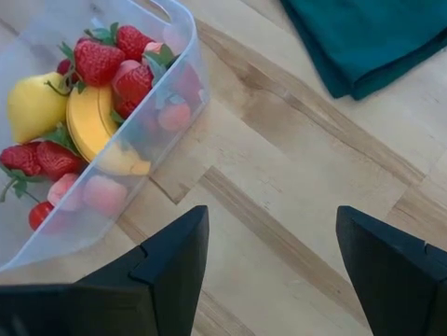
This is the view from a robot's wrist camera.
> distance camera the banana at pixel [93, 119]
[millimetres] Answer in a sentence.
That's 242 mm.
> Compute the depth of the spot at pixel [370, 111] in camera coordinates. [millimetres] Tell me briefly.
Depth: 237 mm.
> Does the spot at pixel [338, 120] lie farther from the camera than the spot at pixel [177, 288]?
yes
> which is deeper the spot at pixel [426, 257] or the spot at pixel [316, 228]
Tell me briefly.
Farther: the spot at pixel [316, 228]
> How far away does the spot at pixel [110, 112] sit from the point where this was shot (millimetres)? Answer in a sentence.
Its depth is about 248 mm.
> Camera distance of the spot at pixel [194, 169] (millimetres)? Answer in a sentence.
The depth is 254 mm.
